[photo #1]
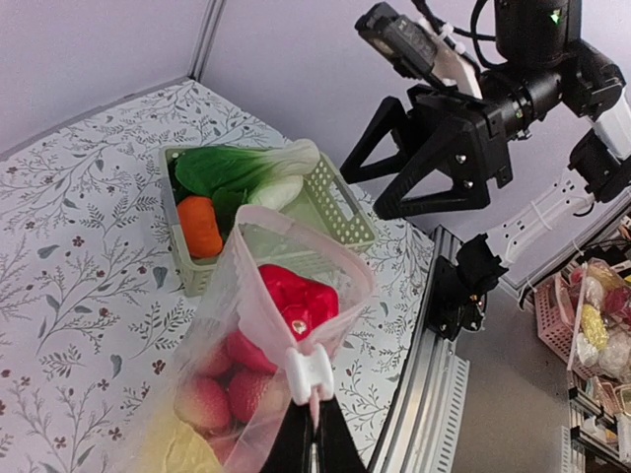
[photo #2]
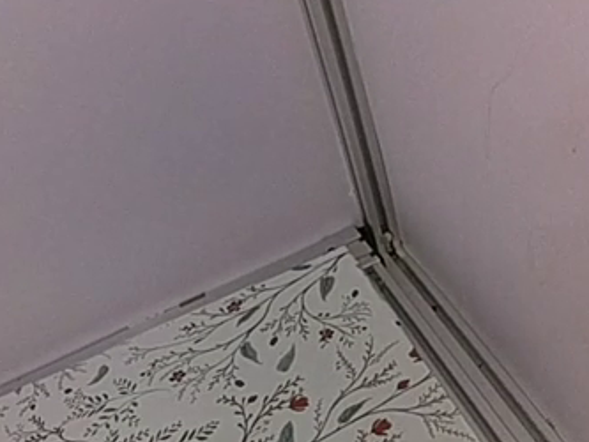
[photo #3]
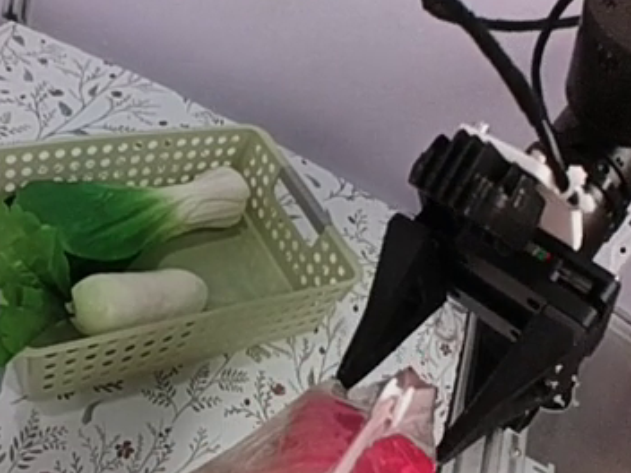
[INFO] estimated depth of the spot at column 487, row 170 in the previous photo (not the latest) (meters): 0.364
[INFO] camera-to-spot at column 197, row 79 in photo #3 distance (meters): 0.799
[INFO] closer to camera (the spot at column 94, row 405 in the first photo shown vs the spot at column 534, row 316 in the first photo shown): spot at column 94, row 405 in the first photo shown
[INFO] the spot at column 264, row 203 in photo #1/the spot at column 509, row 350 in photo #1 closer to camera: spot at column 264, row 203 in photo #1
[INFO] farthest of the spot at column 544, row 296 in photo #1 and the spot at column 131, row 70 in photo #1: spot at column 544, row 296 in photo #1
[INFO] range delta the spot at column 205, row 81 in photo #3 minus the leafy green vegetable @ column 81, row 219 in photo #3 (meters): 0.349
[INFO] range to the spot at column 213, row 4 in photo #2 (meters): 0.502
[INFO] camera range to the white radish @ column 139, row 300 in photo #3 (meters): 0.431
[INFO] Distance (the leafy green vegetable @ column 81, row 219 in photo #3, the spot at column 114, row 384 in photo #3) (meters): 0.131
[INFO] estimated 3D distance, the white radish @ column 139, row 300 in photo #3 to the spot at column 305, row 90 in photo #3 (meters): 0.423
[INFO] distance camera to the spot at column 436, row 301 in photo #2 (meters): 0.529
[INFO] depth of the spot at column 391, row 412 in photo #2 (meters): 0.441
